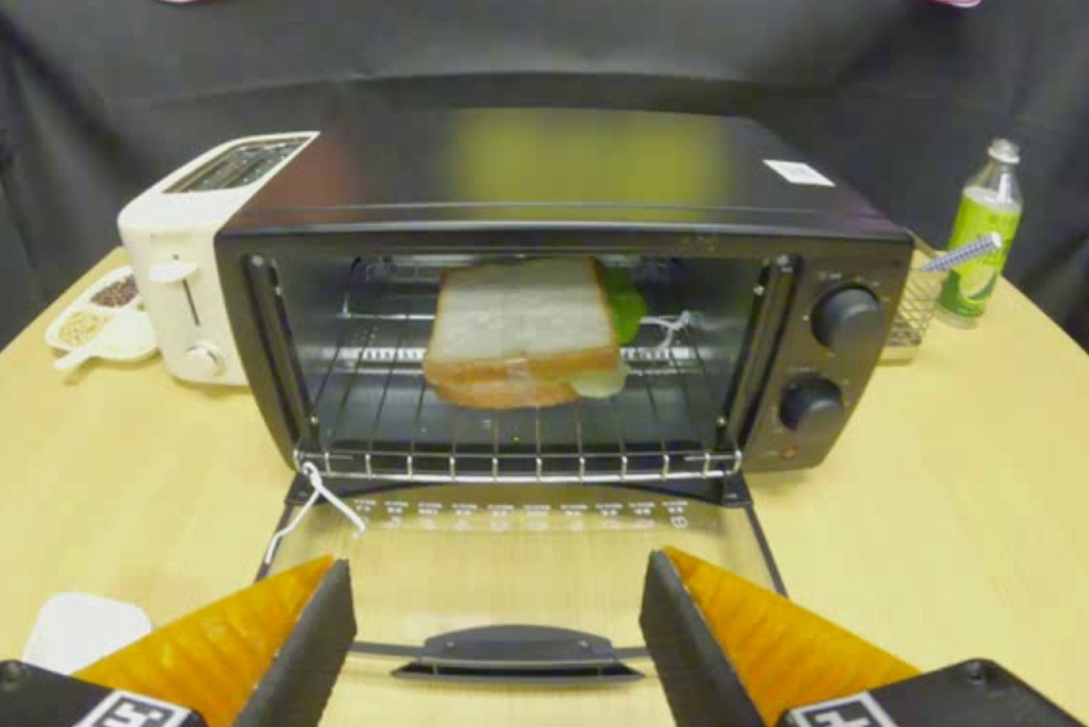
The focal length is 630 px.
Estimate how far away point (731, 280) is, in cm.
30.9
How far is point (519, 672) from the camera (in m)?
0.250
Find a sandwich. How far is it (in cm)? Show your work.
Position in the image: (519, 355)
Endpoints: (427, 344), (617, 324)
Apparent span = √((617 - 427)² + (344 - 324)²) = 191 px
True span ≈ 9.7 cm
Distance from the camera = focal length · true span / apparent span = 630 · 9.7 / 191 = 32.0 cm
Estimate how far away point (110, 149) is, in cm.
69.3
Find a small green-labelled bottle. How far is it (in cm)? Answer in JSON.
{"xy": [991, 195], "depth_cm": 41.3}
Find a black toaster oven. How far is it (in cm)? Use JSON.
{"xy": [743, 253], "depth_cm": 25.3}
